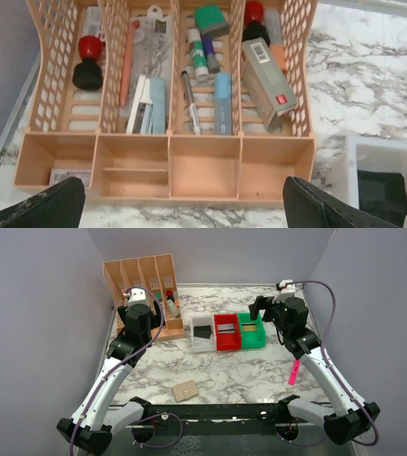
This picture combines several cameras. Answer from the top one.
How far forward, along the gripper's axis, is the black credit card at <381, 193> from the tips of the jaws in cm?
approx. 15.0 centimeters

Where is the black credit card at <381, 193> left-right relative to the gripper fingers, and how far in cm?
24.1 centimeters to the right

